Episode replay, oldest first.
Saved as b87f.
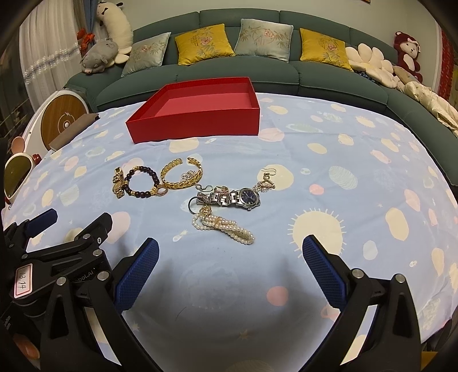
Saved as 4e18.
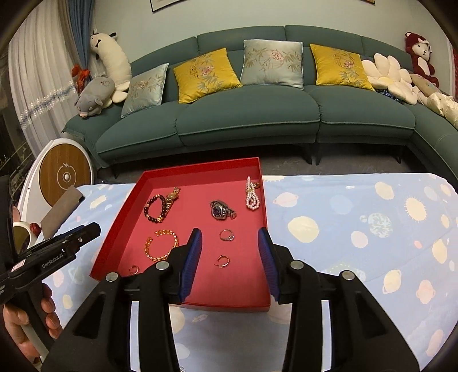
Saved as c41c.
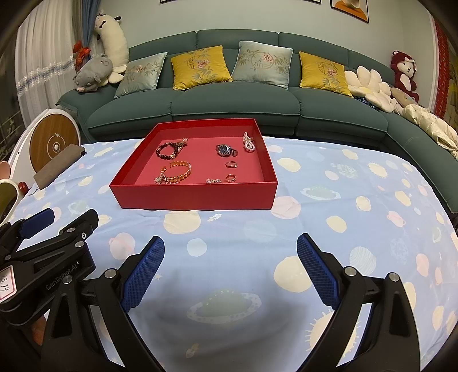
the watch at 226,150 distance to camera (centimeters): 34.9
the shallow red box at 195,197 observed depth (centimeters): 23.1
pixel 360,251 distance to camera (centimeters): 17.9
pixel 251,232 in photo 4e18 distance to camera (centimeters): 24.8
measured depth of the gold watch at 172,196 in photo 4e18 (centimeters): 32.2
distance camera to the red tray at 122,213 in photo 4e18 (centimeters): 26.5
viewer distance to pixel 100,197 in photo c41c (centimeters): 26.8
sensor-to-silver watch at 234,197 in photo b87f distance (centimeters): 19.6
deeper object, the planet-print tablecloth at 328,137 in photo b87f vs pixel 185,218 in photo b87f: planet-print tablecloth at 328,137 in photo b87f
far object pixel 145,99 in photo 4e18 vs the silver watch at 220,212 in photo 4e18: pixel 145,99 in photo 4e18
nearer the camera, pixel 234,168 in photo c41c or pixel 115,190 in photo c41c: pixel 115,190 in photo c41c
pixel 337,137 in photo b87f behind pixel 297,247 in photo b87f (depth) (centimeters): 12.9
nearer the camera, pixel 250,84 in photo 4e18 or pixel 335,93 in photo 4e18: pixel 335,93 in photo 4e18
